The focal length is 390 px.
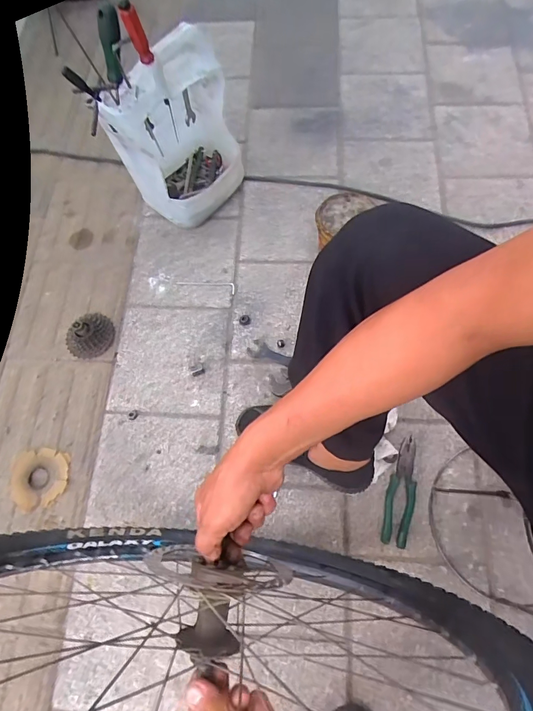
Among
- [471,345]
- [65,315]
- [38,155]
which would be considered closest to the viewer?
[471,345]

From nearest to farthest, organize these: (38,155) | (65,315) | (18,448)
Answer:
(18,448) → (65,315) → (38,155)

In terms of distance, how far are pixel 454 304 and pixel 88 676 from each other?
31.80 inches

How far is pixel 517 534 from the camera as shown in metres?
0.711

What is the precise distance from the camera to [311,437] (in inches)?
15.38

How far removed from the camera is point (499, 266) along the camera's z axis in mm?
284

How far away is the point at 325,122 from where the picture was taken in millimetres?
1008

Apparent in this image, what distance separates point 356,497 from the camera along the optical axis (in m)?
0.749

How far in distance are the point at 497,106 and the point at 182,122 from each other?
79.9cm

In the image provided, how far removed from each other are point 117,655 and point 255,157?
108.3cm

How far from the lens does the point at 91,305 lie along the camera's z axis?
0.903 metres

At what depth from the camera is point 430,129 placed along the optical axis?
102.8 centimetres

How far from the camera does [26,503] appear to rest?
76.2 centimetres

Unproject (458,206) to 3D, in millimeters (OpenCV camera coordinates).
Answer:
(467, -363, 961)

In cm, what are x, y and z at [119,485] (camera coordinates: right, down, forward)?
(-28.4, 25.1, 76.3)

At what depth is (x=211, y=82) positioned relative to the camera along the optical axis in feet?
2.428

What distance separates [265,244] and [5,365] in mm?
628

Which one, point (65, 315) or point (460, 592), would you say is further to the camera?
point (65, 315)

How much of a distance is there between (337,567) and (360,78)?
1.182m

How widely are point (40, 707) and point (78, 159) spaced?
1.147m

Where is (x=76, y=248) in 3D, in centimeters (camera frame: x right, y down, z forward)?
(-45.3, -25.5, 94.2)

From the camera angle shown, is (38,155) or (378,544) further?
(38,155)

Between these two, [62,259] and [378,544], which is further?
[62,259]
